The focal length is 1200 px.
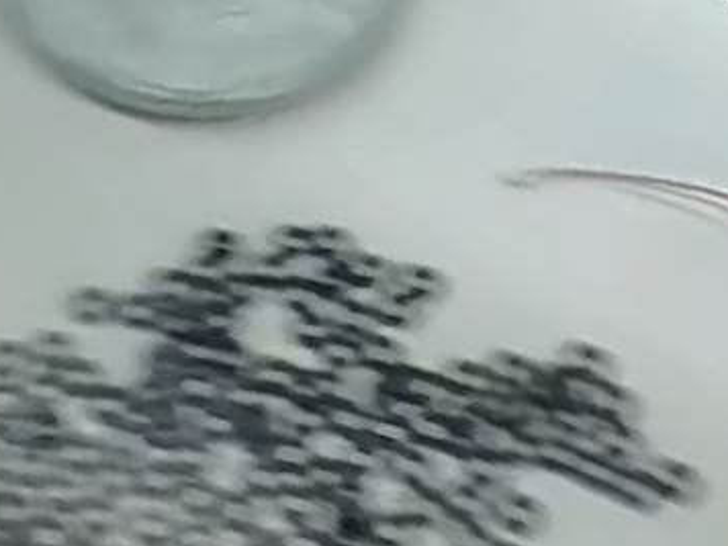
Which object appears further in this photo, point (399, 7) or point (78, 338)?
point (399, 7)

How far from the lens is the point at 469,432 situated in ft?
1.012

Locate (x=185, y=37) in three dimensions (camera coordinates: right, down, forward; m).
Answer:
(-0.054, -0.071, 0.355)

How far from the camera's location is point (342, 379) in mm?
311

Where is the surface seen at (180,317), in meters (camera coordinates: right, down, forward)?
(-0.048, 0.012, 0.314)

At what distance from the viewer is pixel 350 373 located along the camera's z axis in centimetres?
31.2

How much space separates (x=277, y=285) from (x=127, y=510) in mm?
71

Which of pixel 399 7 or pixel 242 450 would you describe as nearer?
pixel 242 450

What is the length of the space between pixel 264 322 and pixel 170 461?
4.4 cm

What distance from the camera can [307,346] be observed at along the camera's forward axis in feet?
1.030

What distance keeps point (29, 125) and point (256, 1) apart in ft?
0.797

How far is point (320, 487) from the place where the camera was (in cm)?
29.9

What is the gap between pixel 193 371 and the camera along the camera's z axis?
307 millimetres

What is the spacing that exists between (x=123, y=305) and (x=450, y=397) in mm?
88

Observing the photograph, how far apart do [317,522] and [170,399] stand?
0.158 feet

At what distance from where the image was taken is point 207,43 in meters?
0.355

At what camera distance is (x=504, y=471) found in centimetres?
30.5

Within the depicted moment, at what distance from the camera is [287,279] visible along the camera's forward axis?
32.1cm

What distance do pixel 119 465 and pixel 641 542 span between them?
12.8cm

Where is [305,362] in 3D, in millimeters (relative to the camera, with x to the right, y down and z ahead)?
(-15, 23, 312)
